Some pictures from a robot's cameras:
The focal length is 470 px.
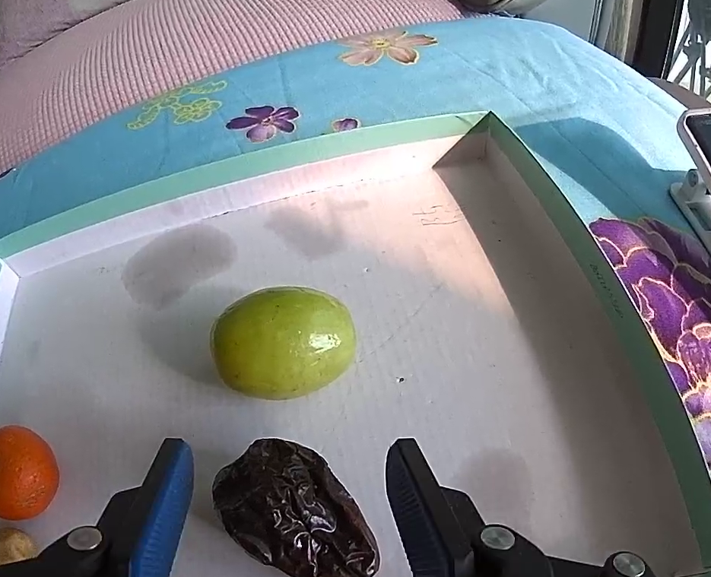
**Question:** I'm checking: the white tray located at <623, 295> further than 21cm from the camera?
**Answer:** No

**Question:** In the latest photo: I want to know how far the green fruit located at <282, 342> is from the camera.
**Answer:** Approximately 14.7cm

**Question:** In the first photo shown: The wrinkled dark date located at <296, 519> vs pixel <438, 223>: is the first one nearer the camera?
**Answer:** Yes

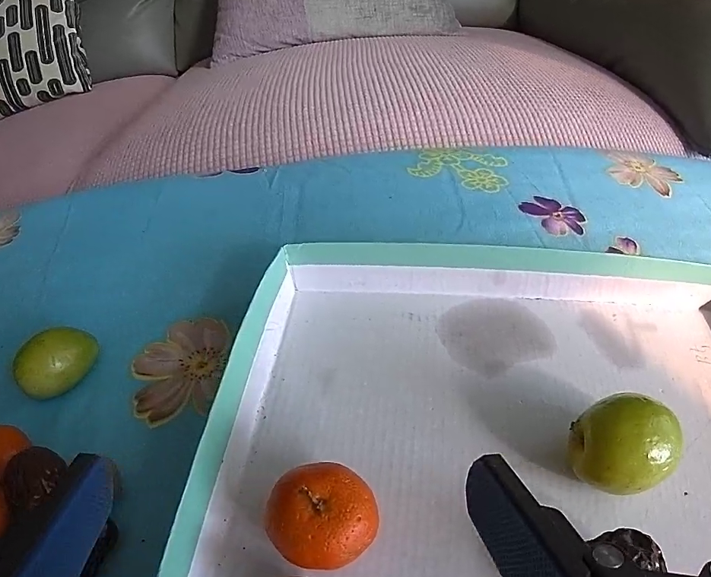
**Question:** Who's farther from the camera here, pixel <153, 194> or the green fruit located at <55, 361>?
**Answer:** Pixel <153, 194>

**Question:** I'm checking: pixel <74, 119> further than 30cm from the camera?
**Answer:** Yes

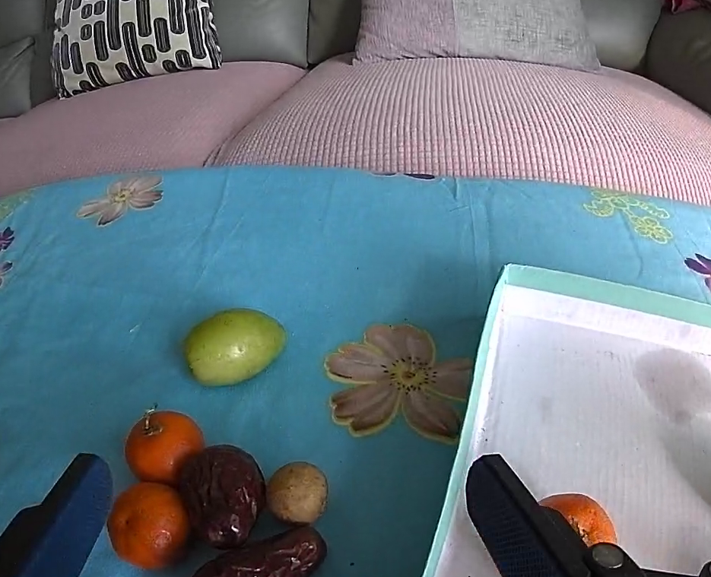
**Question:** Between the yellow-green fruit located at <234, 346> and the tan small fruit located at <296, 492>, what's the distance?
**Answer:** Approximately 8.1cm

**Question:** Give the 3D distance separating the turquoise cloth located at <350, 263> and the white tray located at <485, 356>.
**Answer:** Approximately 12.5cm

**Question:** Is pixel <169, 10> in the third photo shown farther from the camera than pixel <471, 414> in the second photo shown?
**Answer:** Yes

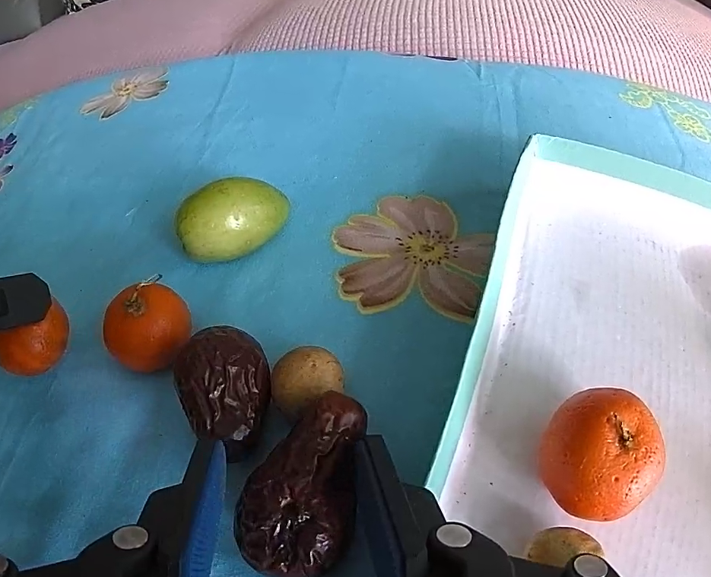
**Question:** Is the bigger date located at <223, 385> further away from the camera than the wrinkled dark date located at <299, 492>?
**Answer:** Yes

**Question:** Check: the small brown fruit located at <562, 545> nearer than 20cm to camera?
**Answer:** Yes

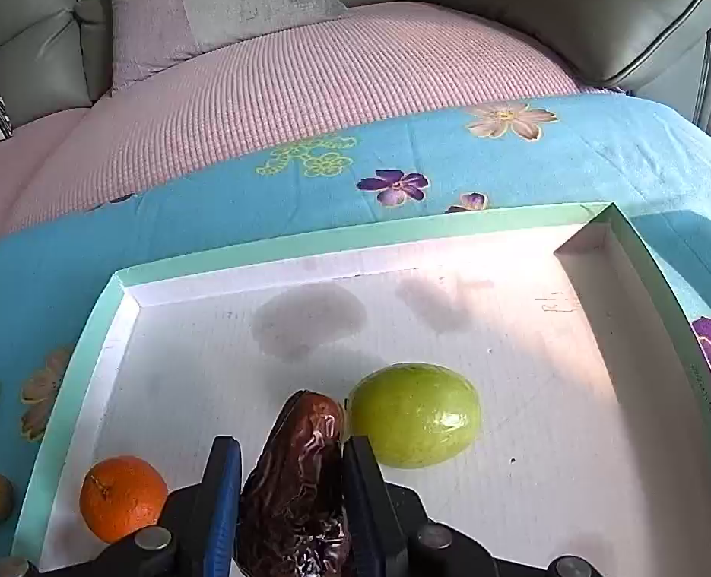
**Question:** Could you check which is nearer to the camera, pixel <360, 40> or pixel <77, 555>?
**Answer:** Pixel <77, 555>

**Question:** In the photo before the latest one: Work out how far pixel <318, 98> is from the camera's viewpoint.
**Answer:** Approximately 29.1cm

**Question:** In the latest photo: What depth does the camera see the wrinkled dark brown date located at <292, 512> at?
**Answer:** Approximately 10.8cm

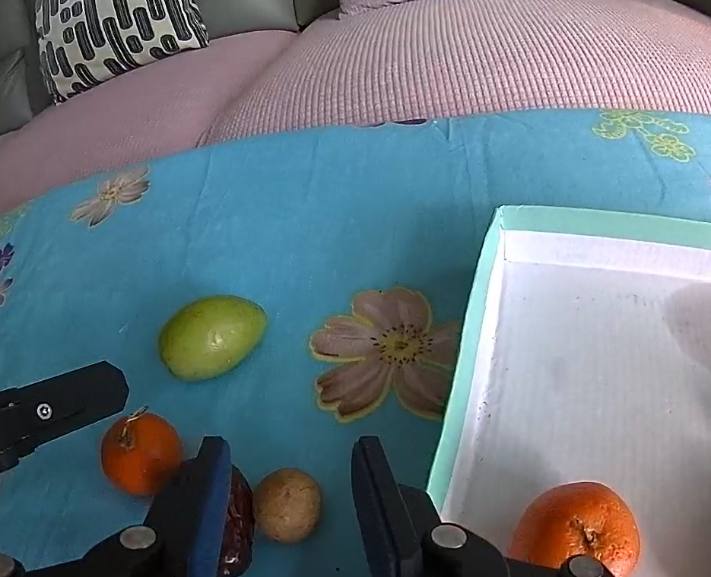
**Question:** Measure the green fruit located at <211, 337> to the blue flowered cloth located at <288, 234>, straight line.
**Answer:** Approximately 9.5cm

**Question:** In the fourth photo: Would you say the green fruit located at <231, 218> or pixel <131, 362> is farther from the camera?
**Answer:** The green fruit located at <231, 218>

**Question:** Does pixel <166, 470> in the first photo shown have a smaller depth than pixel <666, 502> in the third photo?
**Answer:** Yes

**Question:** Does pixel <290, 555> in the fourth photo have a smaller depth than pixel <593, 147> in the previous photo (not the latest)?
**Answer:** Yes

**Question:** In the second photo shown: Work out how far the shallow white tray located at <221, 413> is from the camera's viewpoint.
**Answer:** Approximately 17.6cm

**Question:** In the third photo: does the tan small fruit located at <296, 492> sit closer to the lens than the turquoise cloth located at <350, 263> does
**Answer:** Yes

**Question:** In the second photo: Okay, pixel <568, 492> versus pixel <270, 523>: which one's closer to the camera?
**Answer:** Pixel <270, 523>

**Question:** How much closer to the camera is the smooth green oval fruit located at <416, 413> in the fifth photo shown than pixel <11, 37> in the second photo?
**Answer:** 47.3cm

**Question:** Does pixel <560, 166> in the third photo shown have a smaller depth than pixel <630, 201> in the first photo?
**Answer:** No

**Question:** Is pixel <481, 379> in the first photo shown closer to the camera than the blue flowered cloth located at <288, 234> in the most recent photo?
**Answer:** Yes

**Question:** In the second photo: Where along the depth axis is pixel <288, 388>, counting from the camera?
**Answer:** Approximately 21.1cm

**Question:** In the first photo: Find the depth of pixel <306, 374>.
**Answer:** Approximately 15.0cm

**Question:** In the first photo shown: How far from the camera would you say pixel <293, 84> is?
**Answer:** Approximately 31.8cm

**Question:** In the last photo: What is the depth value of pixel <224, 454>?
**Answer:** Approximately 10.6cm

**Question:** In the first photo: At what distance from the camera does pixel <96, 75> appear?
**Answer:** Approximately 39.0cm

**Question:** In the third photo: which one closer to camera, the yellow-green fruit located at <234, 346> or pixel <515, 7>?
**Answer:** The yellow-green fruit located at <234, 346>

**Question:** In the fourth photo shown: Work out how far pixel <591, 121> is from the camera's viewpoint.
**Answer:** Approximately 25.4cm

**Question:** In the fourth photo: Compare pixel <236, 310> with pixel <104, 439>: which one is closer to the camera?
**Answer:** Pixel <104, 439>

